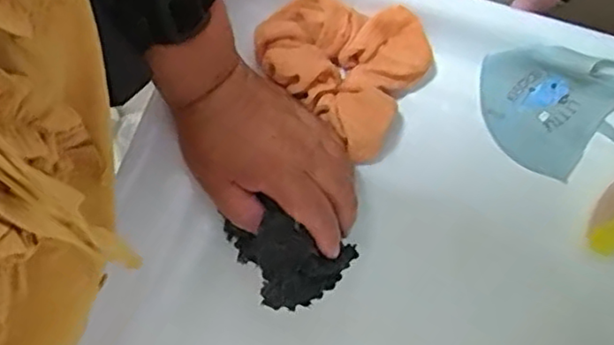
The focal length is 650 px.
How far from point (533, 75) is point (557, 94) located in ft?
0.07

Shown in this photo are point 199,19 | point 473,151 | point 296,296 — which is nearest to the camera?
point 199,19

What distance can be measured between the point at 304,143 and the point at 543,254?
0.20m

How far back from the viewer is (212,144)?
16.57 inches

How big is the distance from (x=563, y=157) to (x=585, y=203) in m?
0.04

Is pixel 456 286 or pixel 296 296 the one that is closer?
pixel 296 296

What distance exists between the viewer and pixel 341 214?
44.3 cm

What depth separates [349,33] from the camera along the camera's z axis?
1.544 feet

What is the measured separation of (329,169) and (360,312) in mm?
160

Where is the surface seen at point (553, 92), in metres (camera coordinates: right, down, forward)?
(0.178, -0.058, 0.486)

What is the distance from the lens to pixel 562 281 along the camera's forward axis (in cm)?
48.0

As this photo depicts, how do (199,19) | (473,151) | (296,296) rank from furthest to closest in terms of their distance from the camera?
(473,151)
(296,296)
(199,19)

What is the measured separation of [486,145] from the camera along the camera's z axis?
0.49 meters

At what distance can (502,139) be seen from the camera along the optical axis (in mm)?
497

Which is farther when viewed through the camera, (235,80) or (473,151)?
(473,151)

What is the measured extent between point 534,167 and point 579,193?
36 mm

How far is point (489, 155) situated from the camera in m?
0.49

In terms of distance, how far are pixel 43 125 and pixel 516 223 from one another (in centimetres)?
36.2

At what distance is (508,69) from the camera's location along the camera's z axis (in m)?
0.49

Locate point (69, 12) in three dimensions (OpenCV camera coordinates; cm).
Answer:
(-8.2, -5.5, 22.6)

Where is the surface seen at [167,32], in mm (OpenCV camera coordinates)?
(-84, -84, 395)

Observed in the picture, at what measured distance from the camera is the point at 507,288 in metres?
0.50

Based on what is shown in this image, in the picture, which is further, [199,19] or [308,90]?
[308,90]
